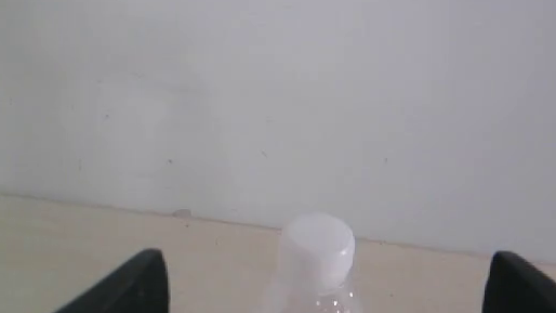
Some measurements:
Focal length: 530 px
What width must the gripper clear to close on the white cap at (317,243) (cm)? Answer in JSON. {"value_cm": 3.2}
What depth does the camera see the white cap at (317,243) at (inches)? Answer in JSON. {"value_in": 8.9}
